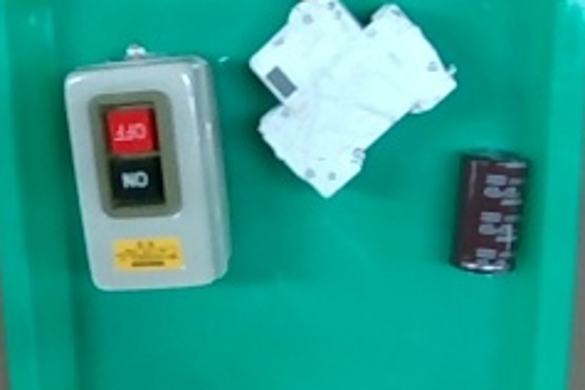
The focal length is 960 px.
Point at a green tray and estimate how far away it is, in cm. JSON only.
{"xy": [381, 386], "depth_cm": 46.8}
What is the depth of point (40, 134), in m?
0.445
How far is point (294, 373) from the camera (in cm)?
47.3
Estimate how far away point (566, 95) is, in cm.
39.1
